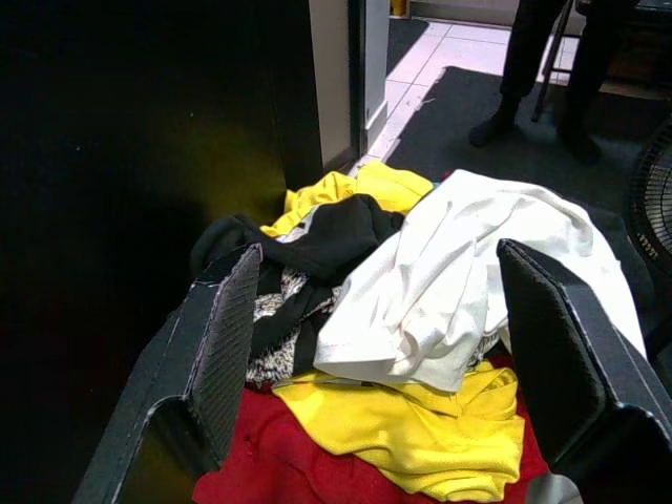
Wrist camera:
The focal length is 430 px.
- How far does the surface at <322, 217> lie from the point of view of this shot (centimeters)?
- Approximately 34.1 cm.
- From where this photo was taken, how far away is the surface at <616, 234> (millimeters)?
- Approximately 331 mm.
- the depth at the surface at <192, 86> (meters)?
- Approximately 0.307 m.
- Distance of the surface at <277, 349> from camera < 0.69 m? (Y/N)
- Y.
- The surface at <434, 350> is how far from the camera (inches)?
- Approximately 11.0 in.
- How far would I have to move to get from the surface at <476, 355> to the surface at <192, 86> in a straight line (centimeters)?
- Approximately 28.0 cm.
